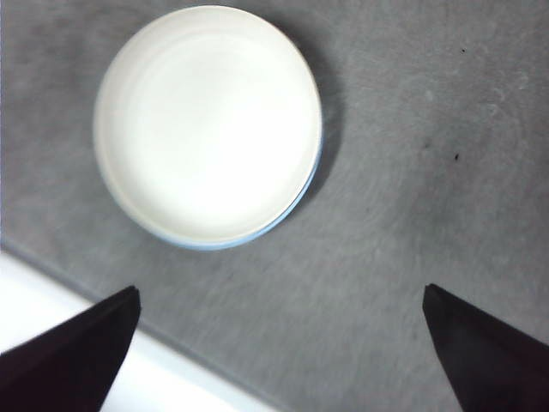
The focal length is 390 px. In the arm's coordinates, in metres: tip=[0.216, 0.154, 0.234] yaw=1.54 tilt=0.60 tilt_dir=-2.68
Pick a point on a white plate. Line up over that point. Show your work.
White plate: at (208, 124)
Spot straight below the gripper: (357, 277)
Offset right in the image ≈ -0.130 m
Offset up in the image ≈ 0.136 m
Image right, in the arm's axes = (cos(yaw), sin(yaw)) = (cos(1.54), sin(1.54)) = (0.031, 1.000)
Image up, in the arm's axes = (-sin(yaw), cos(yaw)) = (-1.000, 0.031)
Move = offset right × image right + offset up × image up = -0.130 × (0.031, 1.000) + 0.136 × (-1.000, 0.031) = (-0.140, -0.126) m
New position = tip + move = (0.216, 0.154) + (-0.140, -0.126) = (0.076, 0.028) m
Length of the move = √((-0.140)² + (-0.126)²) = 0.188 m
Lined up before moving (within 0.02 m)? 0.188 ≥ 0.02, so no
